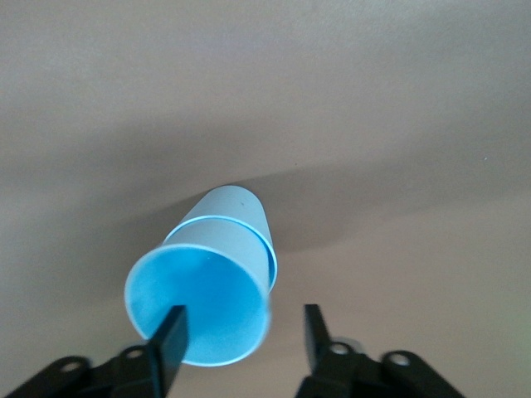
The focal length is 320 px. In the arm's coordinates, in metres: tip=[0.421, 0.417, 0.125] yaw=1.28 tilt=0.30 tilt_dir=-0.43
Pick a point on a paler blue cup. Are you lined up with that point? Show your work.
Paler blue cup: at (214, 264)
Where the gripper would land: (246, 317)
Offset right in the picture ≈ -0.023 m
Offset up in the picture ≈ 0.007 m
Picture right, in the arm's axes = (cos(yaw), sin(yaw)) = (cos(1.28), sin(1.28)) = (0.287, 0.958)
Picture up, in the arm's axes = (-sin(yaw), cos(yaw)) = (-0.958, 0.287)
Move = offset right * picture right + offset up * picture up = -0.023 * (0.287, 0.958) + 0.007 * (-0.958, 0.287) = (-0.013, -0.020) m
Goal = tip + move = (0.421, 0.417) + (-0.013, -0.020) = (0.408, 0.397) m
Length of the move = sqrt((-0.013)^2 + (-0.020)^2) = 0.024 m
Lined up (within 0.02 m)? 0.024 >= 0.02, so no
